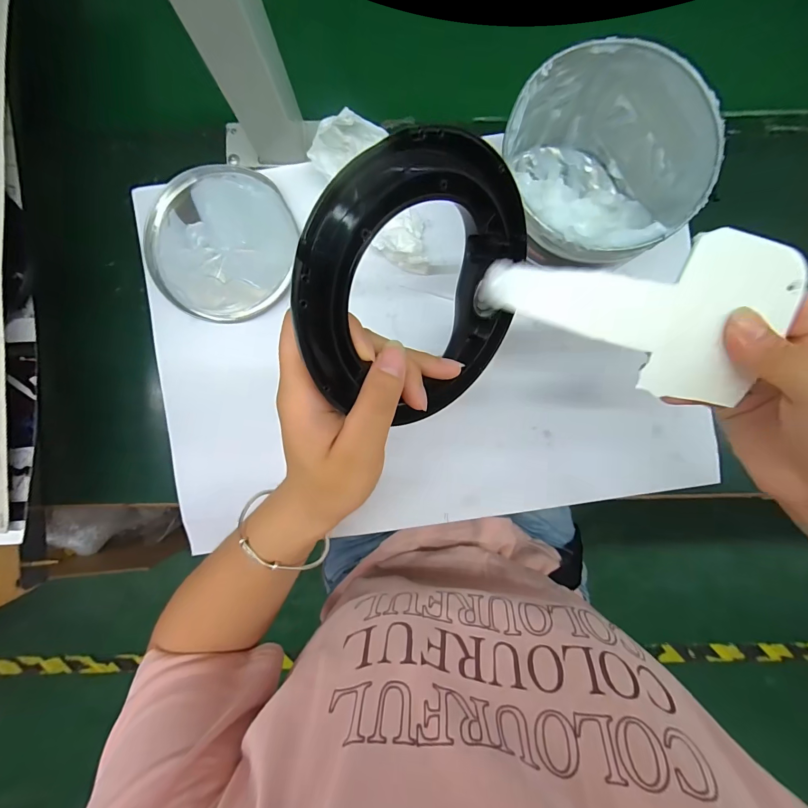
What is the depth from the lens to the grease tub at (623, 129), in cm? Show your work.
Edges: (611, 36), (611, 266)
Real size across the line of sight ≈ 16.9 cm
Apparent size = 266 - 36 = 230 px
Focal length ≈ 370 px
Depth = focal length · real size / apparent size = 370 · 16.9 / 230 = 27.2 cm
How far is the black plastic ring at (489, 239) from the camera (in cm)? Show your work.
Edges: (409, 126), (409, 424)
Real size across the line of sight ≈ 14.4 cm
Apparent size = 424 - 126 = 298 px
Depth = focal length · real size / apparent size = 370 · 14.4 / 298 = 17.9 cm
